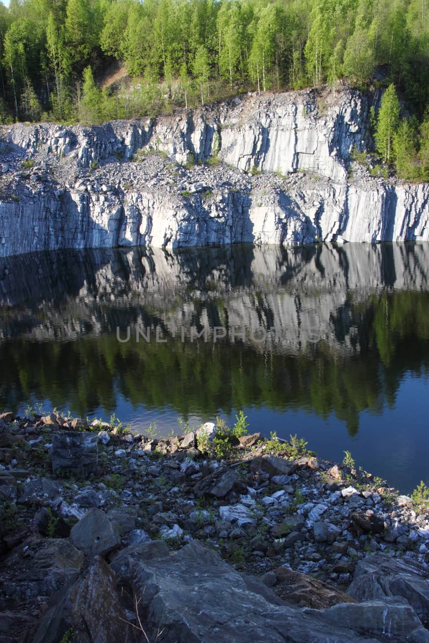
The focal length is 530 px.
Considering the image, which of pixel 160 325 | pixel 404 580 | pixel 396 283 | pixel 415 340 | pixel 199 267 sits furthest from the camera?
pixel 199 267

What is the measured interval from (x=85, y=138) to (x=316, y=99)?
1301 inches

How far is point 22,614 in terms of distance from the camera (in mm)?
6785

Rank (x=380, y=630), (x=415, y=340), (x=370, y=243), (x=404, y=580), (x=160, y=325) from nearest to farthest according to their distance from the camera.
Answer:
1. (x=380, y=630)
2. (x=404, y=580)
3. (x=415, y=340)
4. (x=160, y=325)
5. (x=370, y=243)

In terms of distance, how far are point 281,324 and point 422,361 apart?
10028mm

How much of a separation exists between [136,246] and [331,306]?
134ft

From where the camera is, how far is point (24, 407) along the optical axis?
22632 millimetres

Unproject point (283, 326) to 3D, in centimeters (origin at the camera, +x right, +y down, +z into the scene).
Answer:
(442, 30, 3383)

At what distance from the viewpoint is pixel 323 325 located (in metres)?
33.4

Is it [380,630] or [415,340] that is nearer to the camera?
[380,630]

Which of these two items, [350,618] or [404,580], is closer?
[350,618]

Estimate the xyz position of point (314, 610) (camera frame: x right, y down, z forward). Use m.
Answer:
(1.28, 3.72, 6.70)

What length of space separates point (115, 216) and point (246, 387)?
51.3 metres

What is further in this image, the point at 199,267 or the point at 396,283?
the point at 199,267

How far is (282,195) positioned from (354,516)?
61.5 metres

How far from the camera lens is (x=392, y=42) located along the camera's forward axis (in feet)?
251

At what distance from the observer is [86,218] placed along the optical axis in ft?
233

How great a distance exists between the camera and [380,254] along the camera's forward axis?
190 ft

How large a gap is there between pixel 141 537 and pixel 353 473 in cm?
758

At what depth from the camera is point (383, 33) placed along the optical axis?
250ft

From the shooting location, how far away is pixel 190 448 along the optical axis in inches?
653

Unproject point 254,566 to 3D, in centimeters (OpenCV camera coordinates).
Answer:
(79, 482, 1025)

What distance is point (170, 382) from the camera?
25173mm
